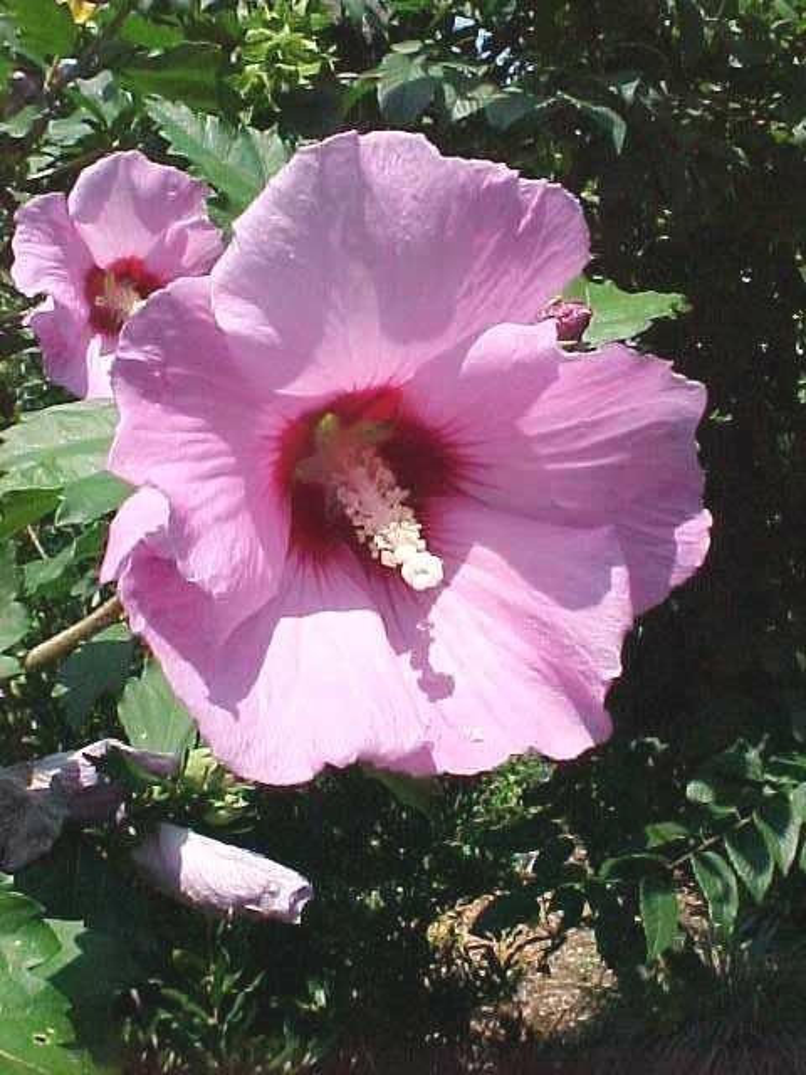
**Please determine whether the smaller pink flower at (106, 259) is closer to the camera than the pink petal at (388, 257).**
no

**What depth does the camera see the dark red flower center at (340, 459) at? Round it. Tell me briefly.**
The depth is 39 cm.

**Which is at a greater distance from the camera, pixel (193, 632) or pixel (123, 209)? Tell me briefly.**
Farther: pixel (123, 209)

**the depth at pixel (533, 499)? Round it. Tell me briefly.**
39 cm from the camera.

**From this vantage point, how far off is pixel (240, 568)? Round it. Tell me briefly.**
The depth is 35 cm.

